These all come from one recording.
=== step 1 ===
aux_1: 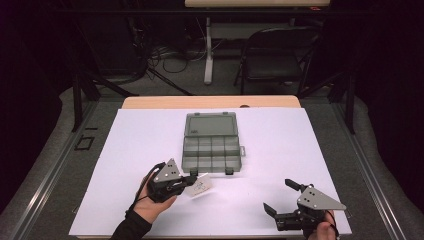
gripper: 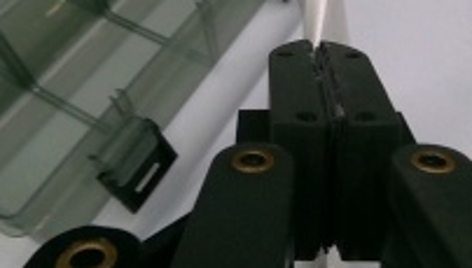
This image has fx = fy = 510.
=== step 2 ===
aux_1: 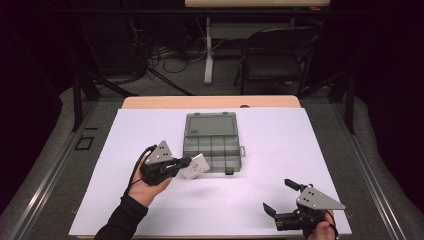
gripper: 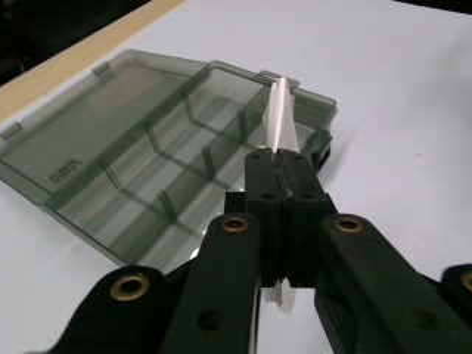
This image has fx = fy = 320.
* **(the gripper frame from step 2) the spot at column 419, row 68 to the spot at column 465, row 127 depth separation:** 6 cm
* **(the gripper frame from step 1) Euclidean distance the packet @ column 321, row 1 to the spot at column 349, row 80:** 3 cm
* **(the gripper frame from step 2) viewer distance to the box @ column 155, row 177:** 28 cm
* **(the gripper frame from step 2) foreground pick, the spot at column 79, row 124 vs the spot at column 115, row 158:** the spot at column 115, row 158
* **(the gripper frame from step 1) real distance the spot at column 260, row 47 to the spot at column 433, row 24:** 8 cm
